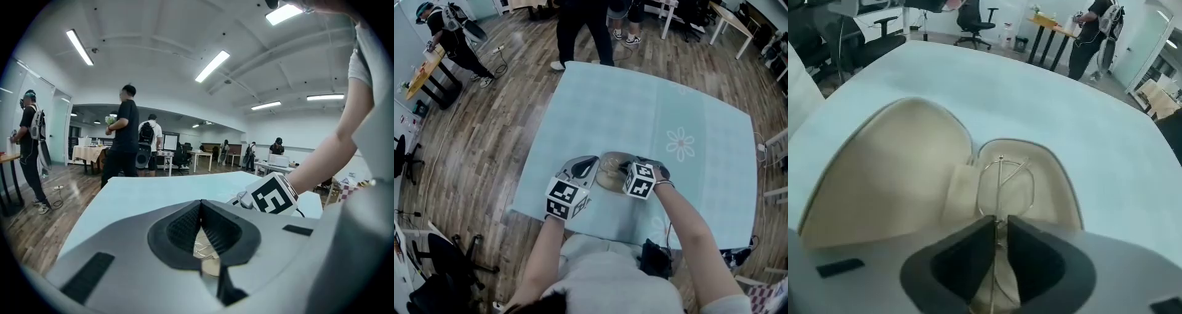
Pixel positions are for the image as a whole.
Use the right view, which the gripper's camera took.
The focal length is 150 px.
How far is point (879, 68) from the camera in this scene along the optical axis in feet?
0.802

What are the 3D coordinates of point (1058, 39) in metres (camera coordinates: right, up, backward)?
(1.379, 2.269, -2.214)

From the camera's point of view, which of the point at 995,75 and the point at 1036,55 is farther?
the point at 1036,55

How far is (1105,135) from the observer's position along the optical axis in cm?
23.7

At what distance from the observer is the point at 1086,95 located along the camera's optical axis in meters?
0.302

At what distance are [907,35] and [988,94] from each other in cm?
163.8

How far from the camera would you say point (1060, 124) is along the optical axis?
0.231 m

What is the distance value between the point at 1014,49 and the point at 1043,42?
0.607 metres

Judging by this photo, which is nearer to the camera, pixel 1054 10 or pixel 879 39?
pixel 879 39

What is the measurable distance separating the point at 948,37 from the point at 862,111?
11.093 feet

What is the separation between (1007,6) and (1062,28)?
130.7 cm

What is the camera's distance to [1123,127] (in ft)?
0.866

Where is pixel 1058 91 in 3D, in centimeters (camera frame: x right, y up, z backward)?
(15.7, 14.1, -28.5)

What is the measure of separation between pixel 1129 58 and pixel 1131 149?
437.7 cm

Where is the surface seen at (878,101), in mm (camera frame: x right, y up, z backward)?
(-165, 82, -201)

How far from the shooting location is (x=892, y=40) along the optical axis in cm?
113.1

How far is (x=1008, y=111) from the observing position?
0.229 metres

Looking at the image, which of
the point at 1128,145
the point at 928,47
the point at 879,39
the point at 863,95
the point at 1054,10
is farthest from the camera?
the point at 1054,10

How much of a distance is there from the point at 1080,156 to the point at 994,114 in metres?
0.145

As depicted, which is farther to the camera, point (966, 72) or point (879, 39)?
point (879, 39)

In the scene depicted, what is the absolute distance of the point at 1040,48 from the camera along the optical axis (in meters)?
2.429

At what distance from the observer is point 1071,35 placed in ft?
4.717

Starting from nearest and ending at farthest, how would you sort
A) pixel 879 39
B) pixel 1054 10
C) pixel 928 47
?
pixel 928 47 < pixel 879 39 < pixel 1054 10
